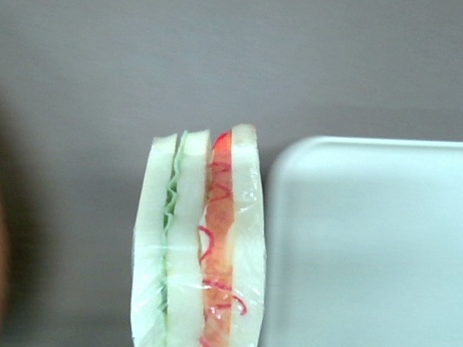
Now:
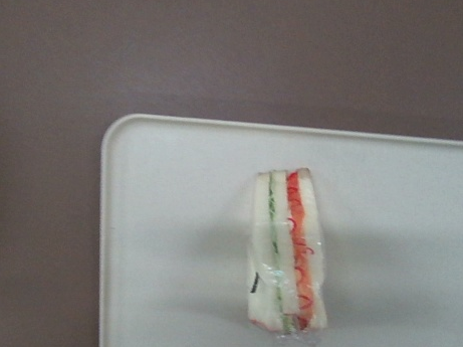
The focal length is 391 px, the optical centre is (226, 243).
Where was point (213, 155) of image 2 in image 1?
[416, 185]
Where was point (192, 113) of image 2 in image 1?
[392, 130]
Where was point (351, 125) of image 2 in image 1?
out of view
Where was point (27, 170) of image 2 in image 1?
hidden
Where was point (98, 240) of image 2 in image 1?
hidden
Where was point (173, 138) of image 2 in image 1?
[365, 165]
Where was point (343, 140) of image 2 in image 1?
out of view
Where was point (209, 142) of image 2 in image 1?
[413, 168]
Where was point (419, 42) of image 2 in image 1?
out of view
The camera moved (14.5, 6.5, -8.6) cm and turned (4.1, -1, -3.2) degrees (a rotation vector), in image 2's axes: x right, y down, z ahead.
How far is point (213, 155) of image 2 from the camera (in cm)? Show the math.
In image 1: (416, 185)
Lens distortion: small
Without the rotation = (416, 185) rotated by (-4.1, 1, 3.2) degrees = (425, 224)
Parallax in x = 425 - 213 = 212 px
Pixels from centre = 425 - 226 = 199 px
Depth = (focal length * move right - pixels from centre * move ahead) / parallax = (391 * 14.5 - 199 * (-8.6)) / 212 = (5669.5 - (-1711.4)) / 212 = 7380.9 / 212 = 34.8 cm
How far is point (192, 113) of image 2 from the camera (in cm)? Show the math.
In image 1: (392, 130)
Lens distortion: small
Without the rotation = (392, 130) rotated by (-4.1, 1, 3.2) degrees = (402, 168)
Parallax in x = 402 - 192 = 210 px
Pixels from centre = 402 - 226 = 176 px
Depth = (focal length * move right - pixels from centre * move ahead) / parallax = (391 * 14.5 - 176 * (-8.6)) / 210 = (5669.5 - (-1513.6)) / 210 = 7183.1 / 210 = 34.2 cm
